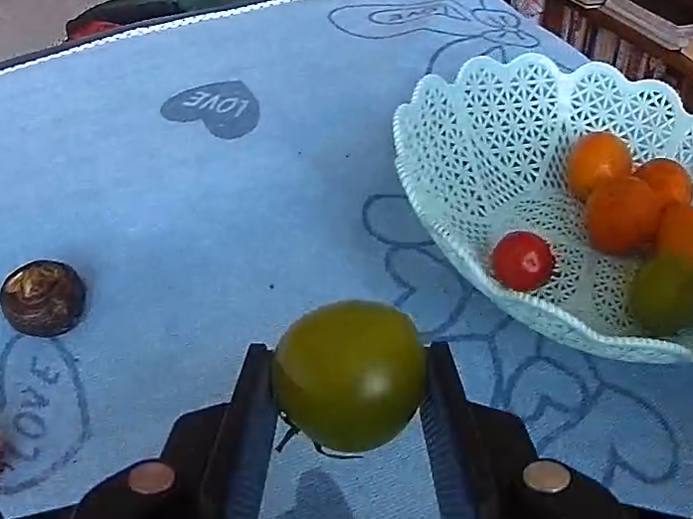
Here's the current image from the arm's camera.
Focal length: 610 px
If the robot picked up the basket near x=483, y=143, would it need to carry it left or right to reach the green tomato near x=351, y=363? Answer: left
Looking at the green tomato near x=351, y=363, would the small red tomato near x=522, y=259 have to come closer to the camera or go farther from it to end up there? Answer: closer
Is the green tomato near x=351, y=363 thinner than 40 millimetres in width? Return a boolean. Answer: true
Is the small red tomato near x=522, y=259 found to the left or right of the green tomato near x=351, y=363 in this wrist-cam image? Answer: right
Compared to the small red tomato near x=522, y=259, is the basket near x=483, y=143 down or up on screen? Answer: up
